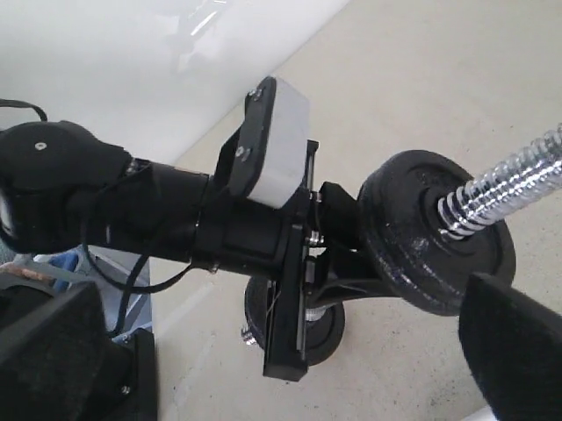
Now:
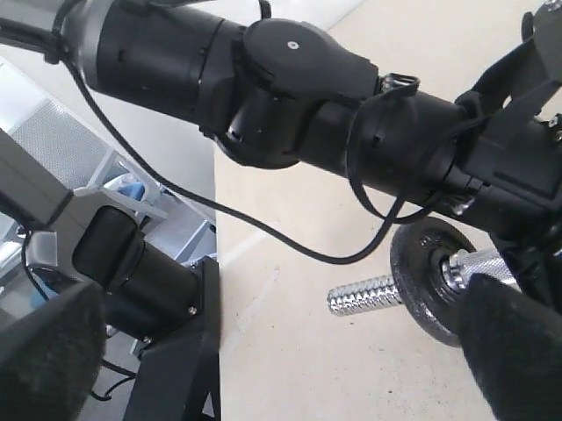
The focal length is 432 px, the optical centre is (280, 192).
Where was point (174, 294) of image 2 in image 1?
[104, 374]
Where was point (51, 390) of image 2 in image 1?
on the gripper
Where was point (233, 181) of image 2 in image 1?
hidden
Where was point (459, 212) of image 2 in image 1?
moved
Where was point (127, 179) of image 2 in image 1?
hidden
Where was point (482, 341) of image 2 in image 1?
on the gripper
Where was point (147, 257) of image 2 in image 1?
hidden
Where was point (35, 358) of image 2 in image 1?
on the gripper
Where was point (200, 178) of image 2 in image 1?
hidden
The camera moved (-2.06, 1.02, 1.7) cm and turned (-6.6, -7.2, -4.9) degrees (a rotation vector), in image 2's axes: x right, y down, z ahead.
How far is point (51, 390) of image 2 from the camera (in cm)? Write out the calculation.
Same point in image 1: it moves with the camera, so can't triangulate
Estimated depth: about 9.6 cm
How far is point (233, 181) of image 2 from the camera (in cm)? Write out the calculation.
Same point in image 1: hidden, so can't triangulate
Estimated depth: about 71.0 cm
